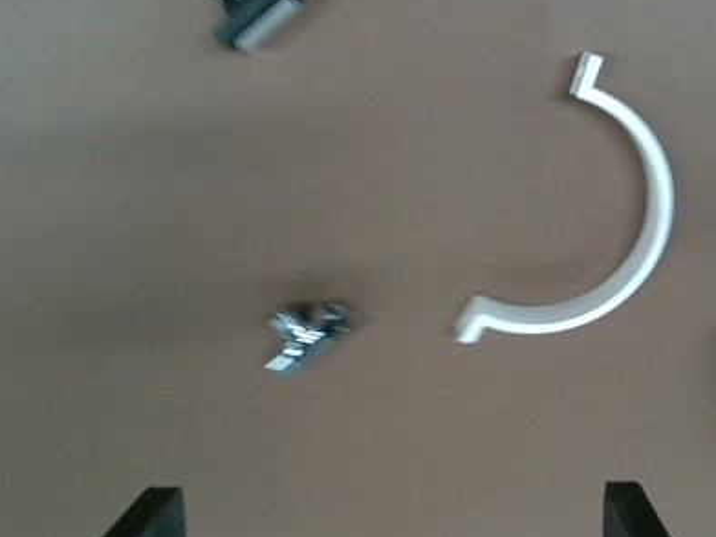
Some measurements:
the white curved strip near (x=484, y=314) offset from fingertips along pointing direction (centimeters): 29
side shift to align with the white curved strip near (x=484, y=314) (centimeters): 4 right
